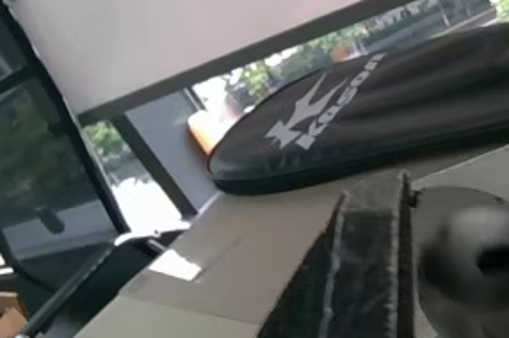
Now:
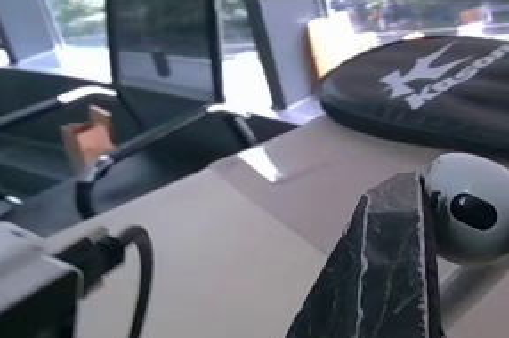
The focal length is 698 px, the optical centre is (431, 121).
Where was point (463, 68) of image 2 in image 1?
[342, 92]
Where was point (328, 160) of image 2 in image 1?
[239, 235]
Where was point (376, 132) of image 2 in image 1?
[278, 188]
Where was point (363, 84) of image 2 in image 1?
[250, 147]
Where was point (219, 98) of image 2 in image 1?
[123, 229]
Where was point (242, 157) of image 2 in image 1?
[153, 268]
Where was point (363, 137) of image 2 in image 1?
[268, 198]
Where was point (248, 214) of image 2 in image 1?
[172, 321]
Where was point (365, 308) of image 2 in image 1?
on the gripper
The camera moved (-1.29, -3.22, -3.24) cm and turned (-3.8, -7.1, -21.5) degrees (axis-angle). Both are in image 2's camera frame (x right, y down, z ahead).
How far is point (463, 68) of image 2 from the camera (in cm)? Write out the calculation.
Match in image 1: (342, 92)
Lens distortion: small
Without the rotation = (342, 92) rotated by (3.8, 7.1, 21.5) degrees = (452, 32)
Parallax in y = 32 − 68 = -36 px
Pixels from centre = 32 − 121 = -89 px
Depth = (focal length × move down − pixels from centre × move ahead) / parallax = (698 × (-3.22) − (-89) × (-3.24)) / (-36) = (-2247.56 − 288.36) / (-36) = -2535.92 / (-36) = 70.4 cm
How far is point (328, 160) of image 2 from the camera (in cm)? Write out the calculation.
Match in image 1: (239, 235)
Lens distortion: small
Without the rotation = (239, 235) rotated by (3.8, 7.1, 21.5) degrees = (310, 127)
Parallax in y = 127 − 160 = -33 px
Pixels from centre = 127 − 121 = 6 px
Depth = (focal length × move down − pixels from centre × move ahead) / parallax = (698 × (-3.22) − 6 × (-3.24)) / (-33) = (-2247.56 − (-19.44)) / (-33) = -2228.12 / (-33) = 67.5 cm
